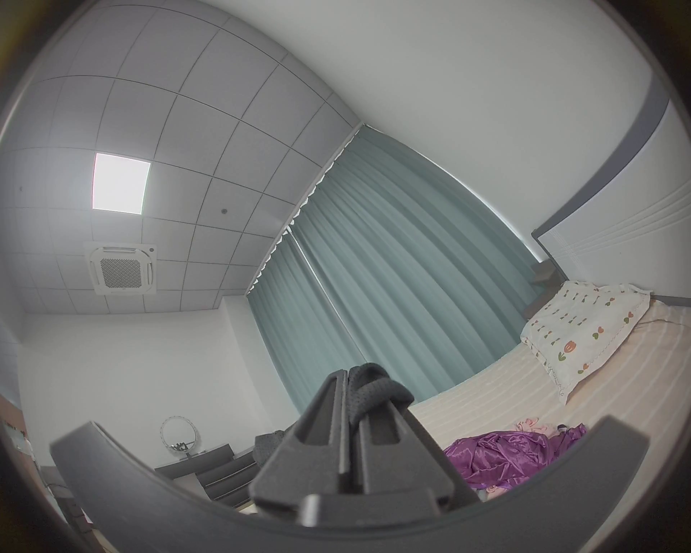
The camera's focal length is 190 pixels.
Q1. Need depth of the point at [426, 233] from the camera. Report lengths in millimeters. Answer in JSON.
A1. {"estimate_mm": 1482}

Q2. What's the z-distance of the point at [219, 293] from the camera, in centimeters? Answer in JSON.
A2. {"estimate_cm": 279.8}

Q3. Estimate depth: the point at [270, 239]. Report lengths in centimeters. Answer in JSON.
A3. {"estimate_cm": 259.8}

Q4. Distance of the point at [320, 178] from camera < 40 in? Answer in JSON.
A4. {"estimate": false}

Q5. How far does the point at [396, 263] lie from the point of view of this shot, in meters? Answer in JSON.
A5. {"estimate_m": 1.634}

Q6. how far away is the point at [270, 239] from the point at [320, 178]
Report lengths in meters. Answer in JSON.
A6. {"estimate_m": 1.121}

